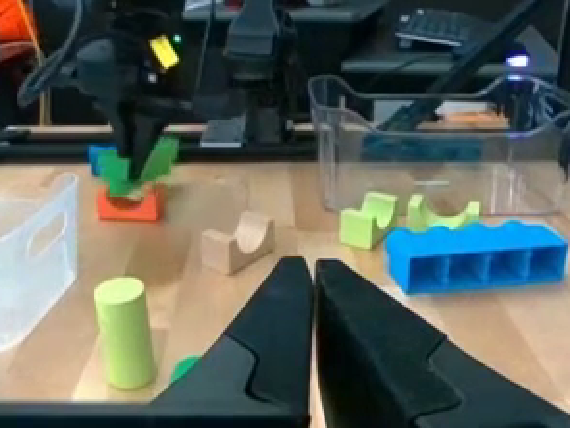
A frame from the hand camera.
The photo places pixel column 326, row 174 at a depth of 61.2 cm.
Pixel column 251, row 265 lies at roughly 52.3 cm from the camera.
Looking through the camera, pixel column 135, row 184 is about 58.0 cm away.
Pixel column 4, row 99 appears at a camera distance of 222.8 cm.
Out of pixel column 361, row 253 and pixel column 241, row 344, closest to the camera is pixel column 241, row 344.
